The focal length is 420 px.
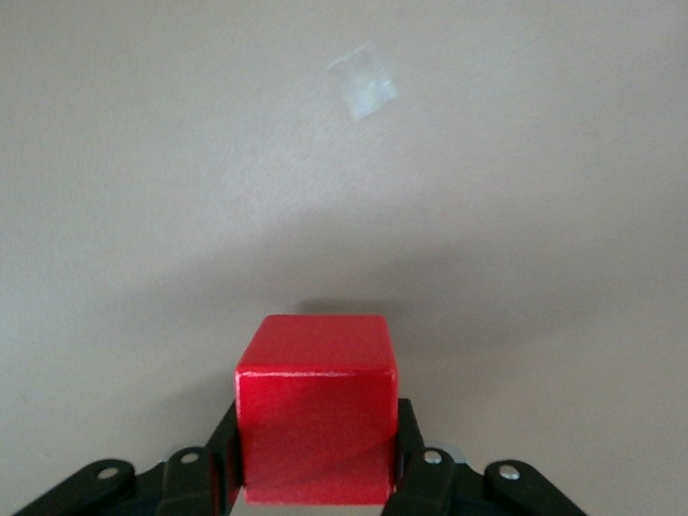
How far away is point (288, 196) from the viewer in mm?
210

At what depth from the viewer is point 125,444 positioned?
220mm

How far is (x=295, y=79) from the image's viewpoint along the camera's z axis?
20.3cm

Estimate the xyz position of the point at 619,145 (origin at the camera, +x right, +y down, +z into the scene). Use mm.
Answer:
(143, -62, 217)

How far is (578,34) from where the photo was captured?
0.21 metres

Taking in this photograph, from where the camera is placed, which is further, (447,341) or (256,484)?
(447,341)

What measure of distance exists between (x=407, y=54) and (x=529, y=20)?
0.209ft

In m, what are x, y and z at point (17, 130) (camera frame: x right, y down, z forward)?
(-0.158, -0.063, 0.198)

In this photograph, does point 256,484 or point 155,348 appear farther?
point 155,348

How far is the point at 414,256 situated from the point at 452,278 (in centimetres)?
2.4

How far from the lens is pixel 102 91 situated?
0.649ft

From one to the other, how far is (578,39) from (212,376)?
0.26 metres

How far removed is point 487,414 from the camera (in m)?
0.23

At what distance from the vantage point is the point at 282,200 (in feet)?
0.69

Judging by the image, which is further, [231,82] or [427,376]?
[427,376]

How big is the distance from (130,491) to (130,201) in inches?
5.63

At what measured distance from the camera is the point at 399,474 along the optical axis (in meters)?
0.13

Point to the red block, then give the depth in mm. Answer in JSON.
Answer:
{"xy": [315, 419], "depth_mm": 127}
